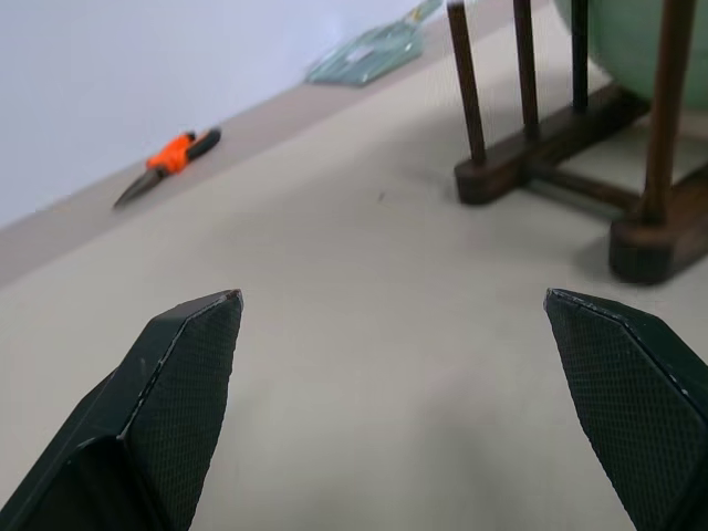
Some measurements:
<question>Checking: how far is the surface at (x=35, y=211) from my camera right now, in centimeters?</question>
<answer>Approximately 51.4 cm.</answer>
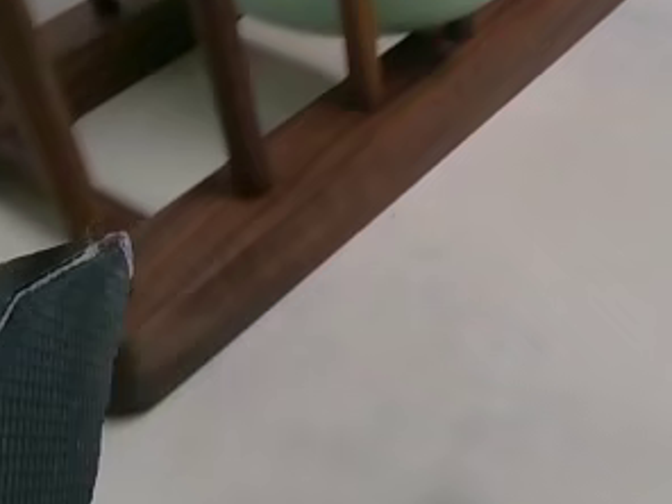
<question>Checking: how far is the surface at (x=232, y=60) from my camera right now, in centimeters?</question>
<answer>Approximately 17.4 cm.</answer>
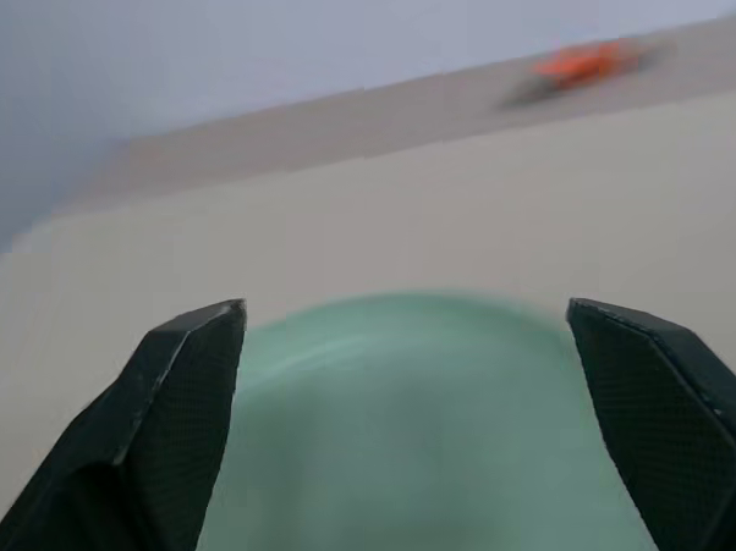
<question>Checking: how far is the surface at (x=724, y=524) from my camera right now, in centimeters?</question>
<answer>Approximately 6.0 cm.</answer>
